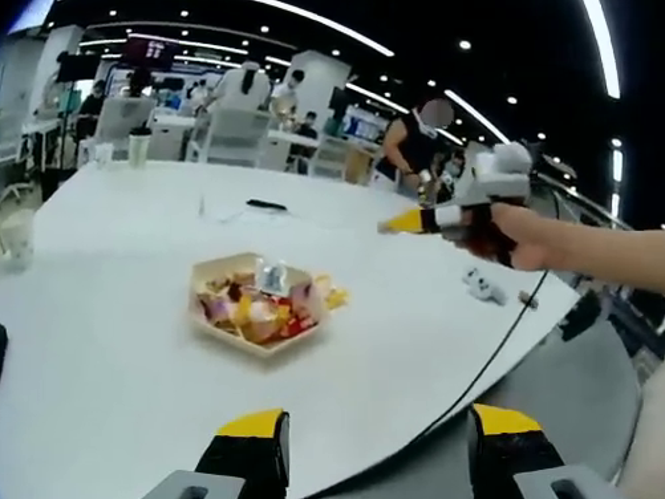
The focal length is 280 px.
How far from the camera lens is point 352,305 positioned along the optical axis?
479 millimetres

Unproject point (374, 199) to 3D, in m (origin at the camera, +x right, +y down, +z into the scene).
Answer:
(0.196, -0.237, 1.313)

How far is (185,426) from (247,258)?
29.8 centimetres

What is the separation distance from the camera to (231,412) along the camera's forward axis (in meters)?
0.240

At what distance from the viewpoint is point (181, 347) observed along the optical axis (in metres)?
0.291

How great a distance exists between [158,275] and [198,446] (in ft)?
0.939

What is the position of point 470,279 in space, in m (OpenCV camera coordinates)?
(0.383, 0.078, 0.717)

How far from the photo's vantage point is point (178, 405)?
0.224 metres

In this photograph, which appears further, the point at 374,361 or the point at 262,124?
the point at 262,124

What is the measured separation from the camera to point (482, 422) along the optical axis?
0.250 feet

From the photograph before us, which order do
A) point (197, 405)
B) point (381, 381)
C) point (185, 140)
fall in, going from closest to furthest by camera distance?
point (197, 405), point (381, 381), point (185, 140)

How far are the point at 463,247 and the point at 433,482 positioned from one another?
29.7 centimetres

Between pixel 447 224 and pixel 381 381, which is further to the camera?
pixel 381 381

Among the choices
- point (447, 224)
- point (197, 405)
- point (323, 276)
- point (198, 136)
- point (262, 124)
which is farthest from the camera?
point (198, 136)

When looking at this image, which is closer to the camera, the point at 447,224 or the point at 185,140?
the point at 447,224

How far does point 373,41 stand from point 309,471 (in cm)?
486.2

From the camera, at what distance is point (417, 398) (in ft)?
1.052

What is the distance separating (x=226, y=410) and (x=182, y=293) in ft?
0.659

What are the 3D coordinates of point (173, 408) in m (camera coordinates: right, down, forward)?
(-0.168, 0.150, 0.218)

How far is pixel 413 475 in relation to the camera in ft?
0.710

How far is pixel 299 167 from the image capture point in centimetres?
318.7

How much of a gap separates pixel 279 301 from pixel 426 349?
9.75 inches

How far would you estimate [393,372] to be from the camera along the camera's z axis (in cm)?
35.7
